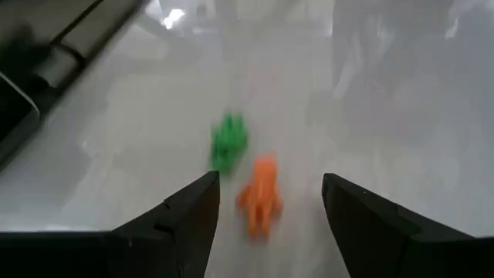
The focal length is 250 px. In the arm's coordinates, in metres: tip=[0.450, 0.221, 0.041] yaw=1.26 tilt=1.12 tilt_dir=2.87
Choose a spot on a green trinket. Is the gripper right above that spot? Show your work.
Green trinket: pixel (228, 140)
Going straight down, the gripper lands at: (272, 200)
Offset right in the picture ≈ -0.021 m
Offset up in the picture ≈ 0.034 m
Picture right, in the arm's axes = (cos(yaw), sin(yaw)) = (cos(1.26), sin(1.26)) = (0.306, 0.952)
Picture up, in the arm's axes = (-sin(yaw), cos(yaw)) = (-0.952, 0.306)
Move = offset right × picture right + offset up × picture up = -0.021 × (0.306, 0.952) + 0.034 × (-0.952, 0.306) = (-0.039, -0.010) m
Goal = tip + move = (0.450, 0.221) + (-0.039, -0.010) = (0.411, 0.211) m
Length of the move = √((-0.039)² + (-0.010)²) = 0.040 m
Lined up (within 0.02 m)? 0.040 ≥ 0.02, so no
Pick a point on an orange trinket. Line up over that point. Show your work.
Orange trinket: pixel (259, 201)
Going straight down, the gripper lands at: (272, 200)
Offset right in the picture ≈ -0.006 m
Offset up in the picture ≈ -0.001 m
Picture right, in the arm's axes = (cos(yaw), sin(yaw)) = (cos(1.26), sin(1.26)) = (0.306, 0.952)
Picture up, in the arm's axes = (-sin(yaw), cos(yaw)) = (-0.952, 0.306)
Move = offset right × picture right + offset up × picture up = -0.006 × (0.306, 0.952) + (-0.001) × (-0.952, 0.306) = (-0.001, -0.006) m
Goal = tip + move = (0.450, 0.221) + (-0.001, -0.006) = (0.449, 0.215) m
Length of the move = √((-0.001)² + (-0.006)²) = 0.006 m
Lined up before moving (within 0.02 m)? 0.006 < 0.02, so yes
